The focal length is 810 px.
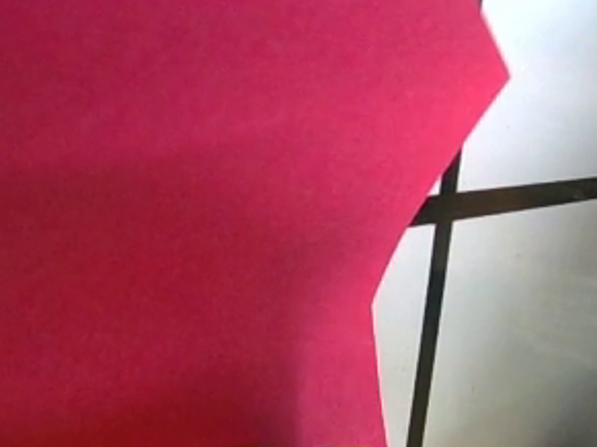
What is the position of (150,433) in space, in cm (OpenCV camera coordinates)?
(-1.5, 2.1, 8.1)

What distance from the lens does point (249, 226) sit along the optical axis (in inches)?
3.28

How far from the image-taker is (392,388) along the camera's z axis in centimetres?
11.2

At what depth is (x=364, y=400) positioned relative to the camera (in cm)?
10.4

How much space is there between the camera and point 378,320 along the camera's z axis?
0.350ft

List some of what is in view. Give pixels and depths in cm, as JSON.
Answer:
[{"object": "paper", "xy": [37, 101], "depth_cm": 6.5}]

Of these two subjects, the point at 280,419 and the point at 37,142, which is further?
the point at 280,419

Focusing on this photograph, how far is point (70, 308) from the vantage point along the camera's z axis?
0.235ft

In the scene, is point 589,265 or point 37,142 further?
point 589,265

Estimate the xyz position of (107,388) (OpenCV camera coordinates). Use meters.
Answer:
(-0.018, 0.015, 0.076)

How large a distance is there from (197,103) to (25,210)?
19mm

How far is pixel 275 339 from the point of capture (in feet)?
0.293

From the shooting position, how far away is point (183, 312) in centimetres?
8.0

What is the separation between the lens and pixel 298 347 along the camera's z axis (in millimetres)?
92

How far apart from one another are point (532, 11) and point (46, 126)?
3.01 inches

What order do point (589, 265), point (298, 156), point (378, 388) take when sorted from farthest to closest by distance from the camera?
1. point (589, 265)
2. point (378, 388)
3. point (298, 156)

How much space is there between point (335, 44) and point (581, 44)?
0.059m
